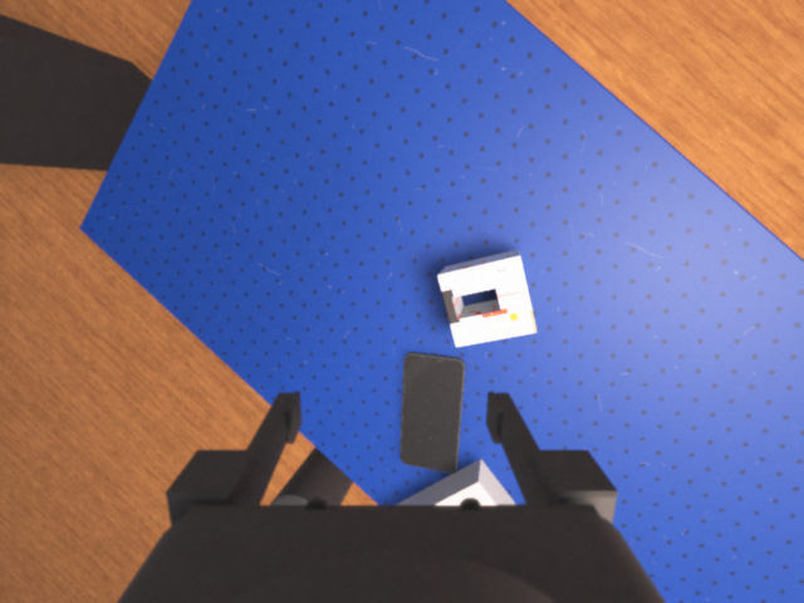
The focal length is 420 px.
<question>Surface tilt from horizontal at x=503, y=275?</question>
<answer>0 degrees</answer>
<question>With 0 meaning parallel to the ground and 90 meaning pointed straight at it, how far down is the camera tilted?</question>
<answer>71 degrees</answer>
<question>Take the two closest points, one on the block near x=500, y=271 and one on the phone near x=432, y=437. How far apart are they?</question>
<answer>3.3cm</answer>
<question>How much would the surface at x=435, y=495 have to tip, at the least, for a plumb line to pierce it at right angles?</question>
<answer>90 degrees</answer>
